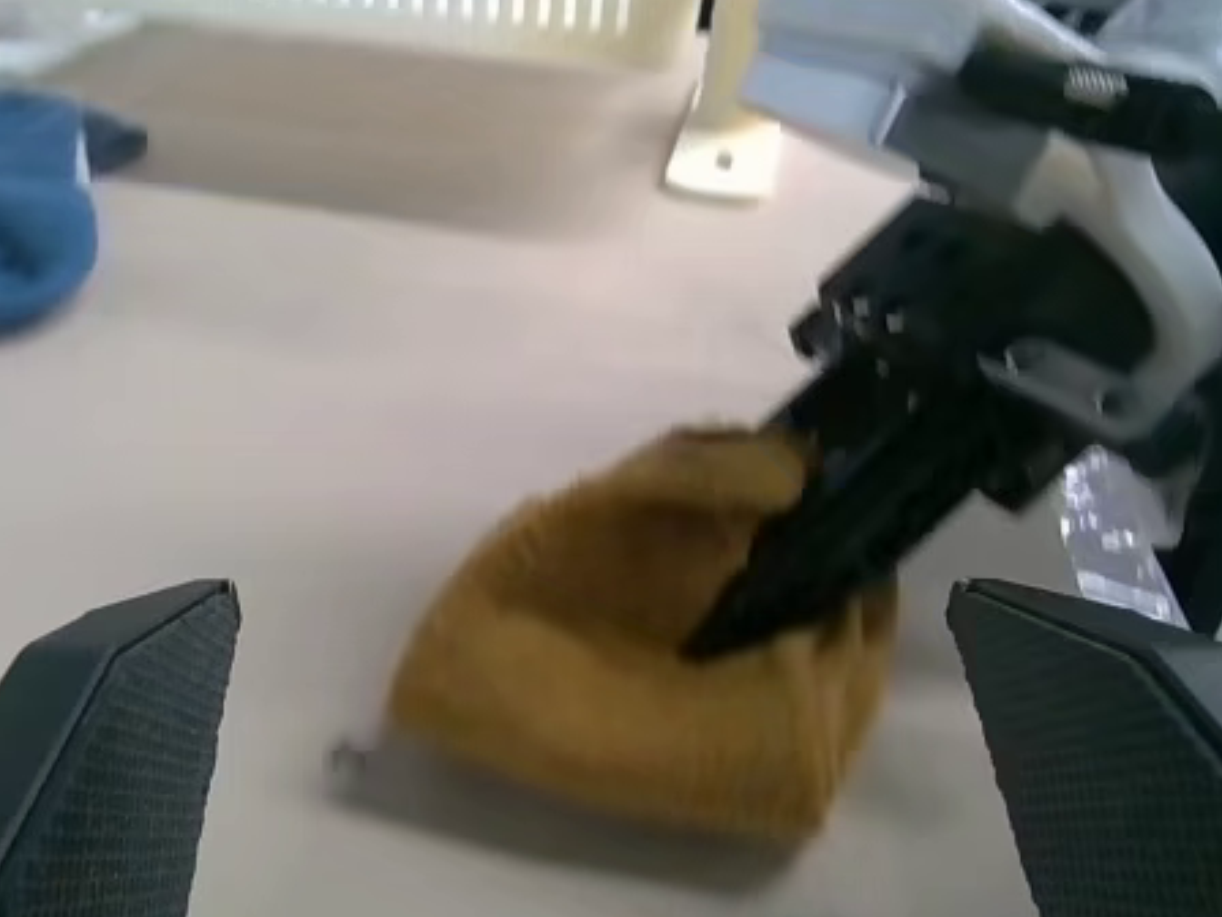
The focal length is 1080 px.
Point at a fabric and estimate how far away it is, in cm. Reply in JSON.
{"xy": [541, 675], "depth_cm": 19.1}
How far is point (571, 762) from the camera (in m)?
0.184
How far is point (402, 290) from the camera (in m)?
0.355
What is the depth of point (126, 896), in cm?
7.3
